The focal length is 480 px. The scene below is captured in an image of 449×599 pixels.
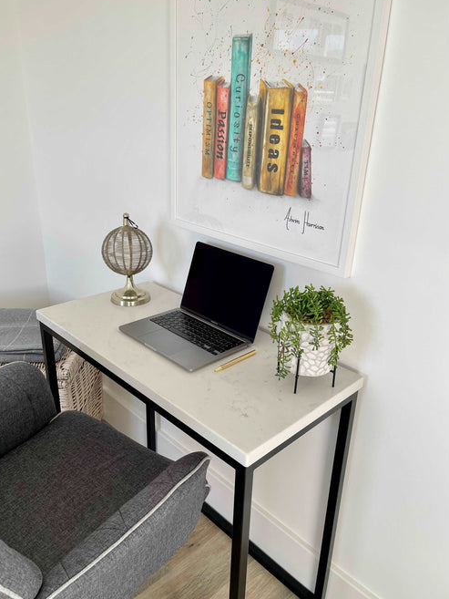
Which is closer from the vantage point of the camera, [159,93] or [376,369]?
[376,369]

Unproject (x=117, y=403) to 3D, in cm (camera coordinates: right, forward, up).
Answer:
(-46, 207, -44)

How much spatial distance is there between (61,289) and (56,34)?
1.10m

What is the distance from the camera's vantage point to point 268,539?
158 centimetres

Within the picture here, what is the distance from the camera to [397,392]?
1.14m

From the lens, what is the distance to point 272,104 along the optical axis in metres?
1.15

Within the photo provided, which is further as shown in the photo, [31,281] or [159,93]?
[31,281]

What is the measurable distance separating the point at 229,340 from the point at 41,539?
2.06 ft

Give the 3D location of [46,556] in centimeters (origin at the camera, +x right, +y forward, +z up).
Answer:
(-36, 99, -53)

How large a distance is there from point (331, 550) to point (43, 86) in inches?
79.4

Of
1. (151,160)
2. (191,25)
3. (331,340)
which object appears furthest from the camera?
(151,160)

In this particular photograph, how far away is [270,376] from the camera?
1.15 m

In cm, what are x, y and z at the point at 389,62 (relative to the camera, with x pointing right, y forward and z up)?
(33, 97, 48)

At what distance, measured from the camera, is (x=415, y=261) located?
3.38ft

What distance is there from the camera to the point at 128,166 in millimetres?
1701

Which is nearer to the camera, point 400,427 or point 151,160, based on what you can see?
point 400,427

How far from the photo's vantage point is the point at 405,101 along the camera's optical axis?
967 millimetres

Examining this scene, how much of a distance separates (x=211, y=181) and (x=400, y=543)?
108 cm

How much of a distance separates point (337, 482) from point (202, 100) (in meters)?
1.09

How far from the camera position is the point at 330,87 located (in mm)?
1038

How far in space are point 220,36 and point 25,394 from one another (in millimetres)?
1042

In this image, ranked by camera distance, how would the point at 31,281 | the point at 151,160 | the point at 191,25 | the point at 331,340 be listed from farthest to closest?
1. the point at 31,281
2. the point at 151,160
3. the point at 191,25
4. the point at 331,340

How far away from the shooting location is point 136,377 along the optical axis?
1.12 meters
